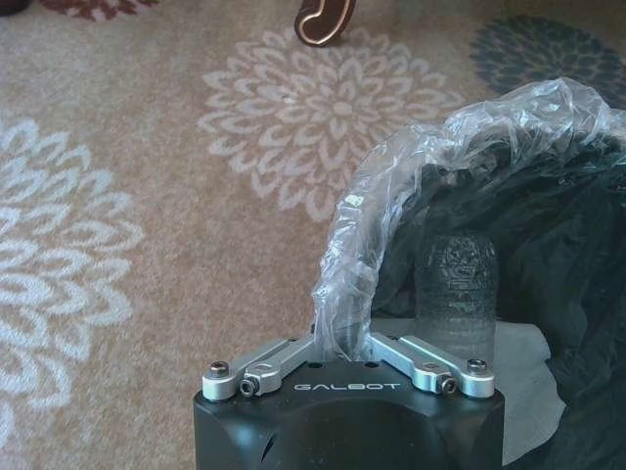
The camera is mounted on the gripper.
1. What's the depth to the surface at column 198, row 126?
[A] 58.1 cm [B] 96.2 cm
A
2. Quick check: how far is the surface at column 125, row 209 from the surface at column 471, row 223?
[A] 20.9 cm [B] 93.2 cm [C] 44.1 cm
C
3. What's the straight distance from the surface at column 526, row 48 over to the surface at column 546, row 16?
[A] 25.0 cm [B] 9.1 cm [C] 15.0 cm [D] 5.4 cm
C
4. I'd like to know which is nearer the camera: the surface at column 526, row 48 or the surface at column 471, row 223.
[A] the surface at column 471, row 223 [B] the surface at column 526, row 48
A
